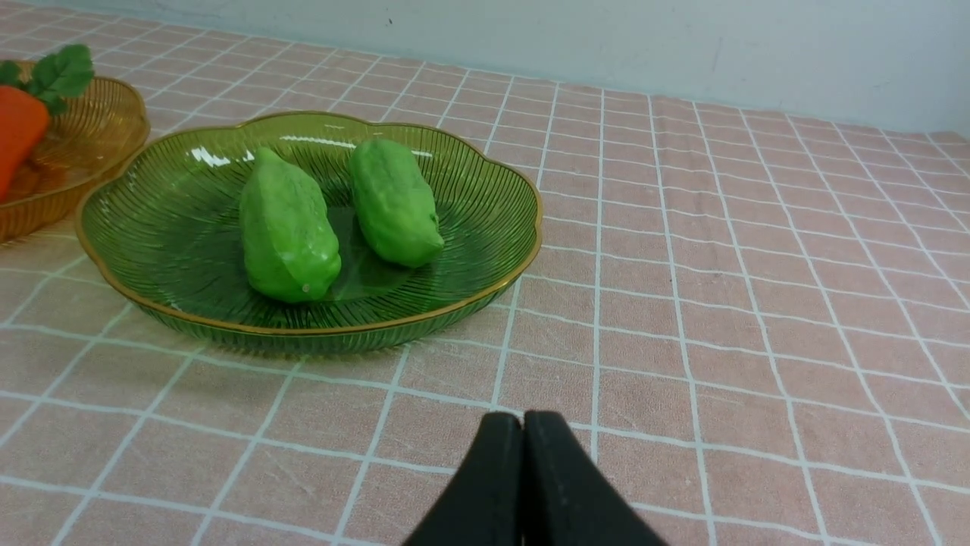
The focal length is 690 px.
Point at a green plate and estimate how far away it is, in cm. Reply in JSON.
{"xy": [151, 227], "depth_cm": 39.7}
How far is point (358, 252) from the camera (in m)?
0.421
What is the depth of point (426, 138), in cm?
47.8
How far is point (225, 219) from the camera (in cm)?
43.2
